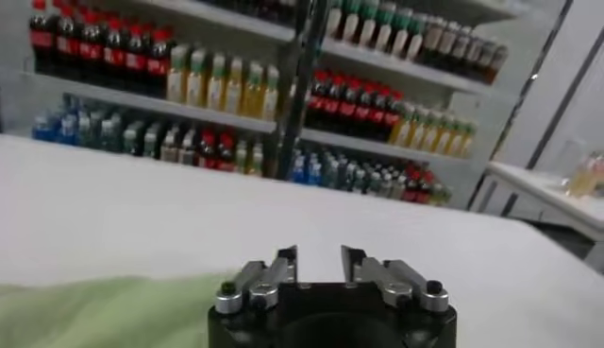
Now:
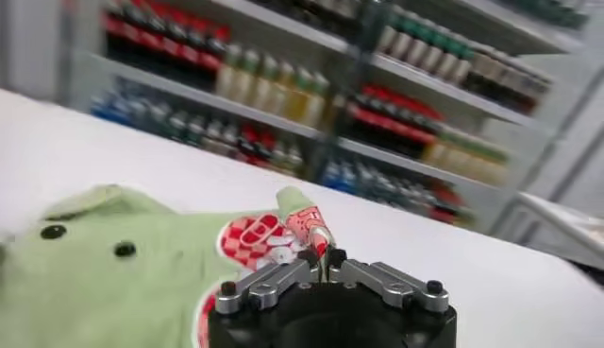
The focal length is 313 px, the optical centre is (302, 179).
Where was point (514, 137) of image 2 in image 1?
[479, 108]
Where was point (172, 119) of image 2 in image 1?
[127, 132]
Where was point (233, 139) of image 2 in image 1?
[191, 144]
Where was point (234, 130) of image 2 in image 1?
[192, 135]
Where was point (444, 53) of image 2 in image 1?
[394, 31]
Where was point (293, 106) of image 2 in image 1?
[250, 102]
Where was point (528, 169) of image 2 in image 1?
[495, 138]
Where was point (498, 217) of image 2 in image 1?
[473, 191]
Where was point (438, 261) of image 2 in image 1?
[385, 241]
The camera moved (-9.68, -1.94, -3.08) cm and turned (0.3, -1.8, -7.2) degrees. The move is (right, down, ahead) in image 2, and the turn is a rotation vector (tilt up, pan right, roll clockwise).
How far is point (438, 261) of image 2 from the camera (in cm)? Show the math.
Match in image 1: (385, 241)
Lens distortion: small
With the camera's turn undone = (385, 241) rotated by (-0.3, 1.8, 7.2) degrees = (387, 254)
Parallax in x = 387 - 438 = -51 px
Pixels from centre = 387 - 302 = 85 px
Depth = (focal length * move right - pixels from centre * move ahead) / parallax = (313 * (-9.68) - 85 * (-3.08)) / (-51) = (-3029.84 - (-261.8)) / (-51) = -2768.04 / (-51) = 54.3 cm
